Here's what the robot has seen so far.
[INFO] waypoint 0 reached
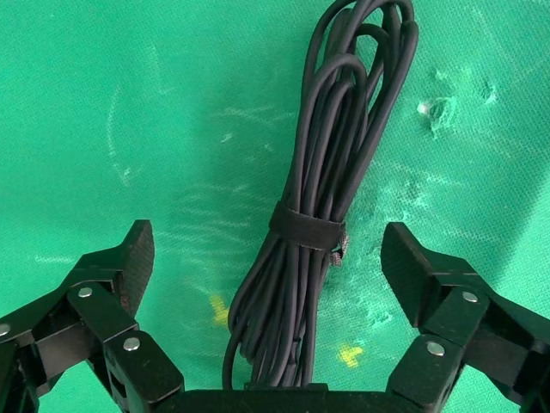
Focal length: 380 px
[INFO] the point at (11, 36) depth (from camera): 155 mm
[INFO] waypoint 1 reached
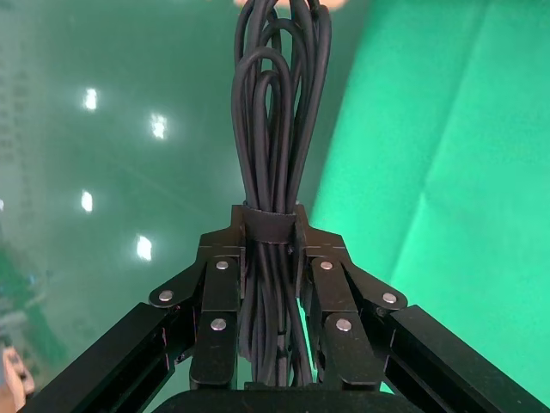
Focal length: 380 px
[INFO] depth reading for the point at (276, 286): 148 mm
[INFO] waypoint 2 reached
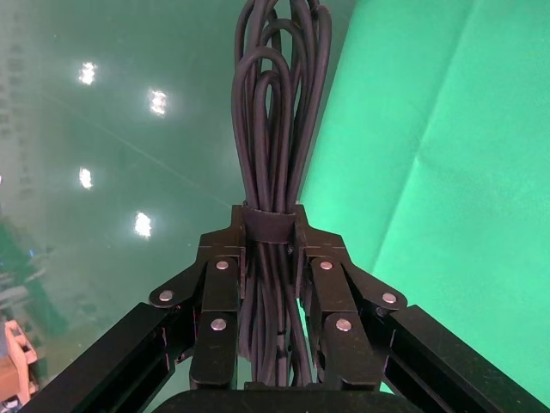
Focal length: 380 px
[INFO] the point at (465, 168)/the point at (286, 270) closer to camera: the point at (286, 270)
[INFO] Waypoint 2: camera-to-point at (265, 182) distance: 146 mm
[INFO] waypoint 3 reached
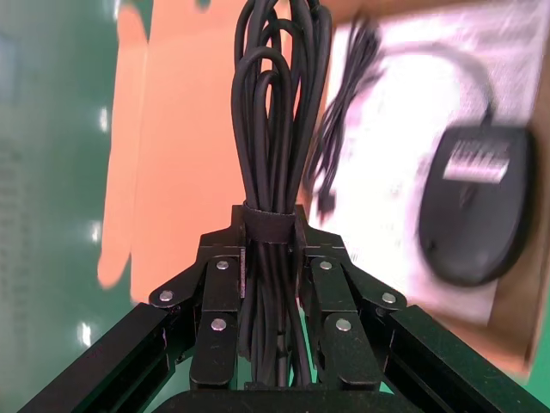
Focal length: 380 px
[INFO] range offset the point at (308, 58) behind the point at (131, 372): 49 mm
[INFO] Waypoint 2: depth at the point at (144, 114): 625 mm
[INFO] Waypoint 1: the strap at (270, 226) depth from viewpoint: 148 mm
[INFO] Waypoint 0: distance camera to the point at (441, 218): 171 mm
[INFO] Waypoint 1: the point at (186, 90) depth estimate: 552 mm
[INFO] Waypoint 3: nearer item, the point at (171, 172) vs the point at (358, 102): the point at (358, 102)
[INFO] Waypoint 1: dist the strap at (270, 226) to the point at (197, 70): 448 mm
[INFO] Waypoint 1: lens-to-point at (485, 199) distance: 328 mm
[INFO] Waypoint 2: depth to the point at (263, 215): 147 mm
